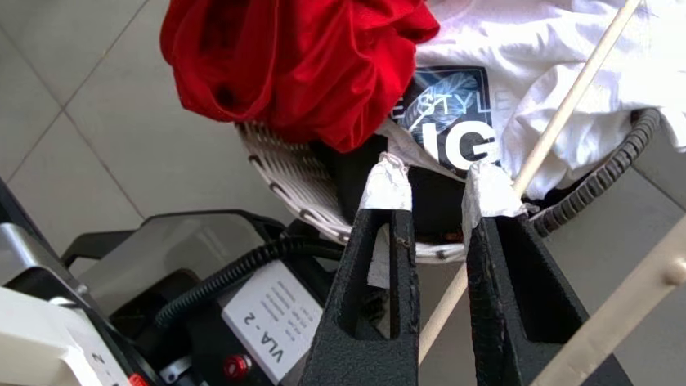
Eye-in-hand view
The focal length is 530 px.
Which object lies further away from the lens, the surface at (300, 275) or the surface at (91, 190)?
the surface at (91, 190)

does the surface at (296, 213) sit further than 210 millimetres away from the lens
Answer yes or no.
yes

At what distance from the camera does the surface at (608, 96) appear?
331 millimetres

The surface at (433, 244) or the surface at (16, 12): which one is farther away from the camera?
the surface at (16, 12)

Depth of the surface at (490, 48) from the viewer?
389 millimetres

Between the surface at (296, 213) and the surface at (91, 190), how far is it?
737 millimetres

The surface at (300, 275) to the surface at (16, 12), how far?
1024 millimetres

